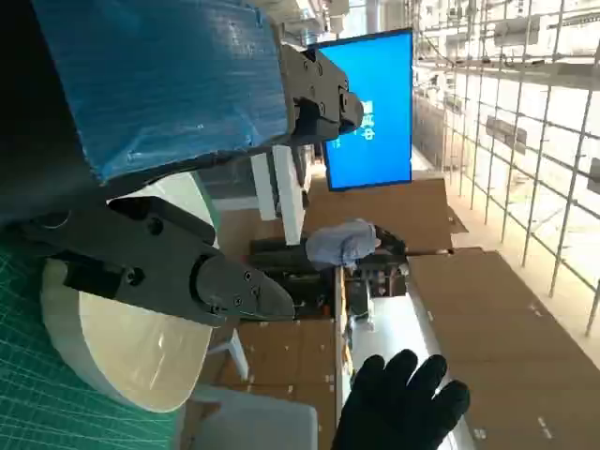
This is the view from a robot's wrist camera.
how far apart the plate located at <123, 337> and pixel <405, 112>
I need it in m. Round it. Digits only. 1.27
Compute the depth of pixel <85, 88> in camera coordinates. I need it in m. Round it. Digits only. 0.05
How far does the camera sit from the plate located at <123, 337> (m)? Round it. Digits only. 0.35
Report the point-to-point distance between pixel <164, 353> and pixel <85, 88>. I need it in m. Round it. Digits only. 0.40
